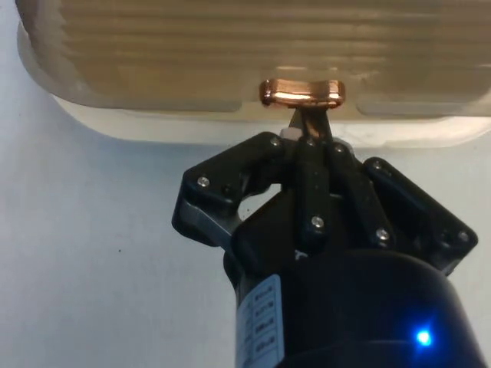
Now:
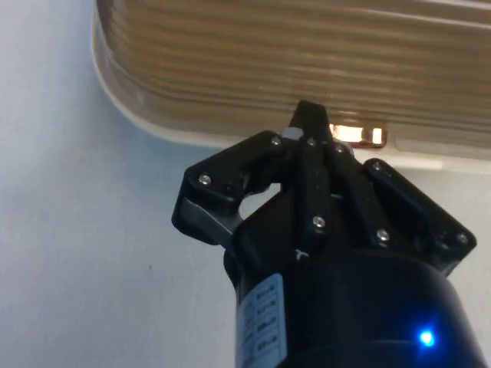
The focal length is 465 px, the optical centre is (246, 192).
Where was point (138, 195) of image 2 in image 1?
[100, 184]
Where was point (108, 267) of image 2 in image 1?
[78, 256]
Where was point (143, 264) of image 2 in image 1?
[112, 251]
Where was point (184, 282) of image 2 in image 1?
[154, 265]
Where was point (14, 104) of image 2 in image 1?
out of view
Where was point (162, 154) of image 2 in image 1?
[120, 142]
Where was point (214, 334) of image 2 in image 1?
[187, 313]
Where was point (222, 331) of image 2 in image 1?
[195, 310]
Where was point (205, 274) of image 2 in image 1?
[174, 257]
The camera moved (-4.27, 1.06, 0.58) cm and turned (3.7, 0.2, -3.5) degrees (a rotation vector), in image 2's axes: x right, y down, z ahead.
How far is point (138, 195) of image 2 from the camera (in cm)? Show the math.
In image 1: (100, 184)
Lens distortion: small
Without the rotation = (100, 184) rotated by (-3.7, -0.2, 3.5) degrees = (98, 205)
Shift in x = 98 - 138 = -40 px
Pixels from centre = 98 - 246 = -148 px
Depth = (focal length * move right - pixels from centre * move ahead) / shift = (465 * (-4.27) - (-148) * 0.58) / (-40) = (-1985.55 - (-85.84)) / (-40) = -1899.71 / (-40) = 47.5 cm
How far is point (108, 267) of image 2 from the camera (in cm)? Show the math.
In image 1: (78, 256)
Lens distortion: small
Without the rotation = (78, 256) rotated by (-3.7, -0.2, 3.5) degrees = (70, 276)
Shift in x = 70 - 108 = -38 px
Pixels from centre = 70 - 246 = -176 px
Depth = (focal length * move right - pixels from centre * move ahead) / shift = (465 * (-4.27) - (-176) * 0.58) / (-38) = (-1985.55 - (-102.08)) / (-38) = -1883.47 / (-38) = 49.6 cm
